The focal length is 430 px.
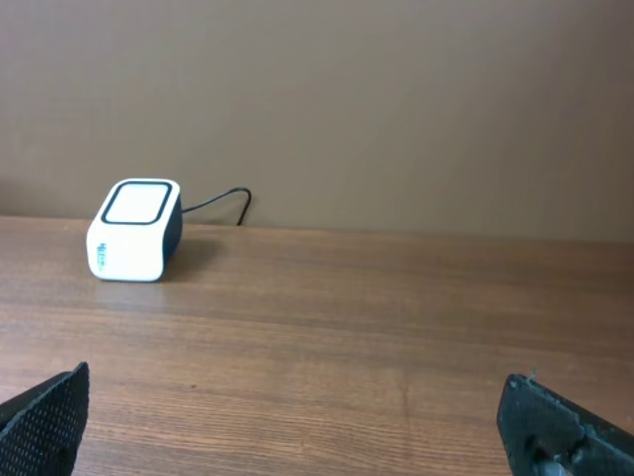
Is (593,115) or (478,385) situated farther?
(593,115)

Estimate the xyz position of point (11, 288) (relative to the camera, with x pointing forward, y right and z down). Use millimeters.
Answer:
(460, -344, 57)

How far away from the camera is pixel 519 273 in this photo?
529mm

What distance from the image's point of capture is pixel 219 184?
2.021 feet

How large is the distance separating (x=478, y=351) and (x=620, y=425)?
110 millimetres

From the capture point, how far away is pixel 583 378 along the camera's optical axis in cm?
37.0

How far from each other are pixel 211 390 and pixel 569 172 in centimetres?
52.8

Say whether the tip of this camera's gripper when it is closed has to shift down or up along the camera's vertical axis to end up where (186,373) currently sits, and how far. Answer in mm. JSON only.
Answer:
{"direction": "down", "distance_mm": 80}

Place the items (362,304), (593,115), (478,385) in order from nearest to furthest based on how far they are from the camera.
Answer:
(478,385) < (362,304) < (593,115)

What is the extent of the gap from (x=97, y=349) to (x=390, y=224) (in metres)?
0.414

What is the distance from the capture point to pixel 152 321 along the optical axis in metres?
0.417

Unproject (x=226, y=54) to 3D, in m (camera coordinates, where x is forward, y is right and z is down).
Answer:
(0.539, -0.116, -0.234)

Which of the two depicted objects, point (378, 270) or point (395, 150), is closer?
point (378, 270)

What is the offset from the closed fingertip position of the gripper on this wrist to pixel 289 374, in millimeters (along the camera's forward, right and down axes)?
(264, -18, 80)

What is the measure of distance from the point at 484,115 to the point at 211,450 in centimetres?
49.2

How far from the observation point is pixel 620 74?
0.528 metres

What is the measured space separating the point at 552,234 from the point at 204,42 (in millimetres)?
542

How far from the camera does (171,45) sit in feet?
1.764

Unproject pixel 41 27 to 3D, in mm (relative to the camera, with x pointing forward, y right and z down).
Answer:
(534, -360, -275)

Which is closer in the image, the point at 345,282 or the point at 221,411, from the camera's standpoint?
the point at 221,411

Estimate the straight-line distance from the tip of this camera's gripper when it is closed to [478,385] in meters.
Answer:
0.309

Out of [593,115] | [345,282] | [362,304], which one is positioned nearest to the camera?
[362,304]

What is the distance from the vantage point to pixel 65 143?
60.1 cm

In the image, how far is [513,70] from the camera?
53.2 cm

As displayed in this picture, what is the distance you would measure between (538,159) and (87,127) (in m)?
0.619

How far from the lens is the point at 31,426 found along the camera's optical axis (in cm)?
7.3

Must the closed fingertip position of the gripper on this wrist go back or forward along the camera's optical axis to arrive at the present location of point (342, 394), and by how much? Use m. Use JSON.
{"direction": "forward", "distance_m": 0.247}
